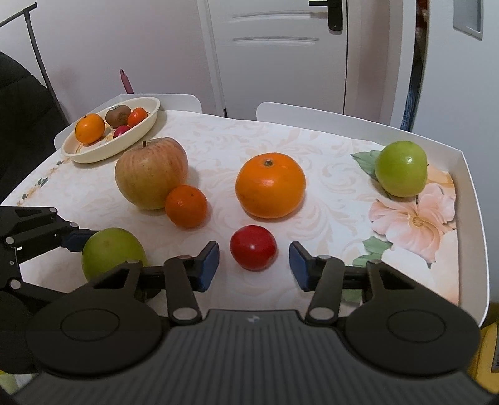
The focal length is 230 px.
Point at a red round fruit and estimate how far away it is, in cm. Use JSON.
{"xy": [253, 246], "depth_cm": 14.9}
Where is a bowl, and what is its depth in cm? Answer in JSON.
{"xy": [108, 146], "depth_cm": 27.4}
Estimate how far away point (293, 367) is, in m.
0.038
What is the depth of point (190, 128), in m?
0.330
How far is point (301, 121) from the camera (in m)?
0.277
